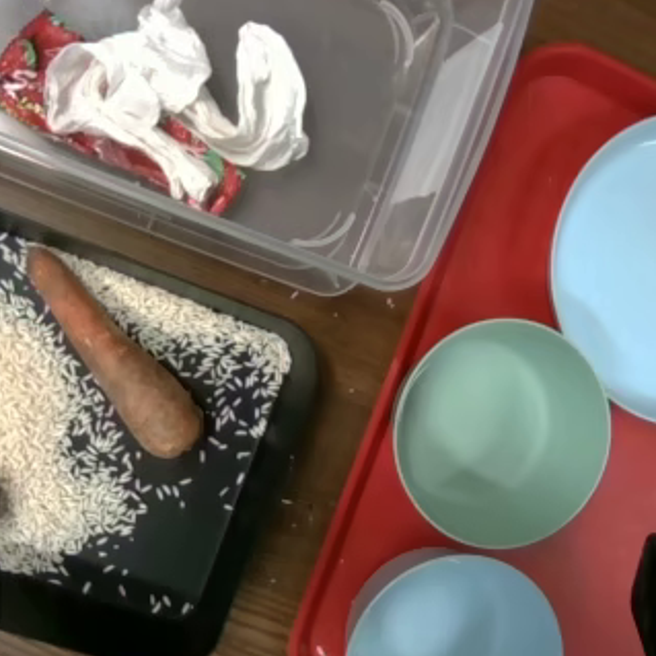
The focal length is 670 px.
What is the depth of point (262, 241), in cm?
29.4
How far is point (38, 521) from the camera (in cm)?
34.7
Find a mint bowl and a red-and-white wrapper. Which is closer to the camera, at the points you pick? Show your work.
Mint bowl: pixel (500, 432), depth ≈ 38.8 cm
Red-and-white wrapper: pixel (38, 64), depth ≈ 32.5 cm
Compare the depths: 32.5 < 38.8
Answer: red-and-white wrapper
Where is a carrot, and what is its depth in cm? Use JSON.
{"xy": [114, 352], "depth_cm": 32.8}
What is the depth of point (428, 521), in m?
0.351
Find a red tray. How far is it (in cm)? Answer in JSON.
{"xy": [521, 167], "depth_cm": 38.8}
